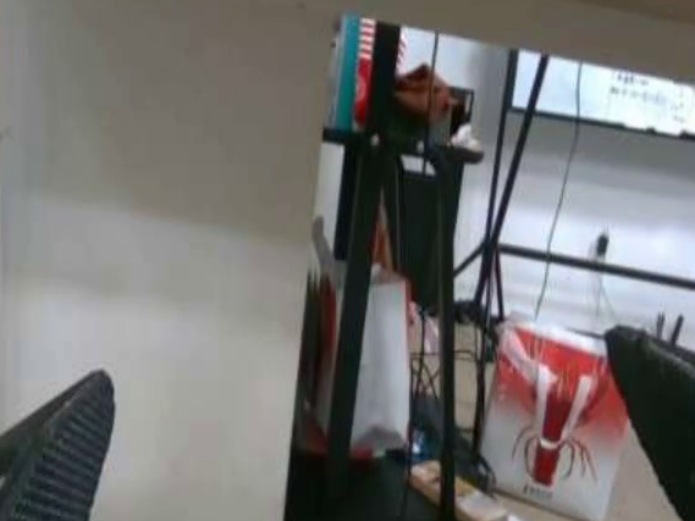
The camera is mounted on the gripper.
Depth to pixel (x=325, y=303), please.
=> 112.5 centimetres
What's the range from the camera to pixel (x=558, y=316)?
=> 301.8 centimetres
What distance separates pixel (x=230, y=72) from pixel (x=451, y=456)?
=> 59.8 centimetres
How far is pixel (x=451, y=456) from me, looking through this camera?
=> 102.4 centimetres
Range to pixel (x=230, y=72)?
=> 80.9 centimetres
